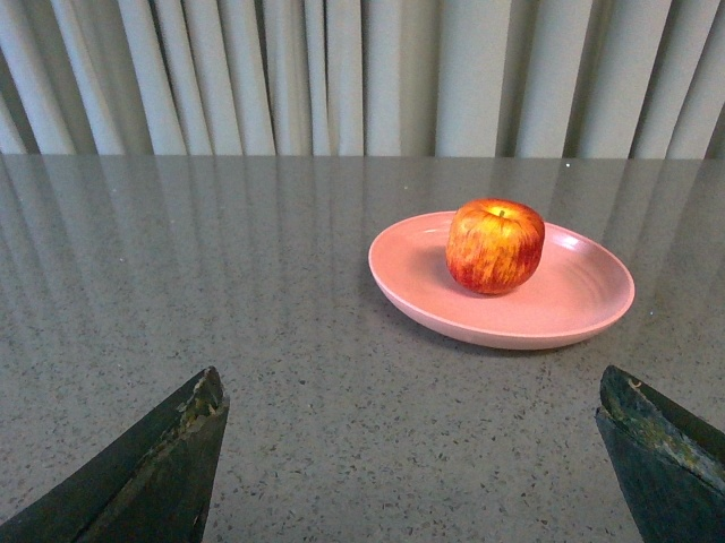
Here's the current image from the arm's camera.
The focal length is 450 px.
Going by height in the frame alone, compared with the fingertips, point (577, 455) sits lower.
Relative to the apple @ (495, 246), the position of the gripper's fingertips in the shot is lower.
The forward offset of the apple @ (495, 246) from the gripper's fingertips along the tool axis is 19.9 centimetres.
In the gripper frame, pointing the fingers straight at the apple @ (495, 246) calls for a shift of 8.2 centimetres to the right and 6.5 centimetres down.
